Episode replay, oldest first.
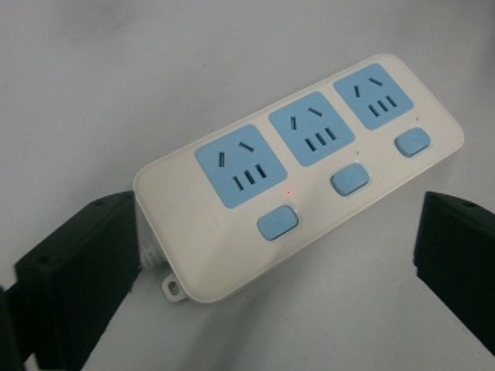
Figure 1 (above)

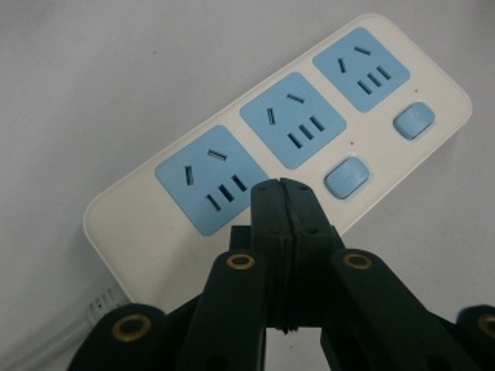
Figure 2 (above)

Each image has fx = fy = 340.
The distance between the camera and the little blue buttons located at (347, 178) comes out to 134 millimeters.
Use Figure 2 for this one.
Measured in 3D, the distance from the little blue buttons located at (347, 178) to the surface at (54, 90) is 151 millimeters.
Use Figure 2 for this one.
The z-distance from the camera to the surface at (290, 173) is 135 millimeters.
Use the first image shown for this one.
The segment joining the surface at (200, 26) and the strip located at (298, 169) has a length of 134 millimeters.
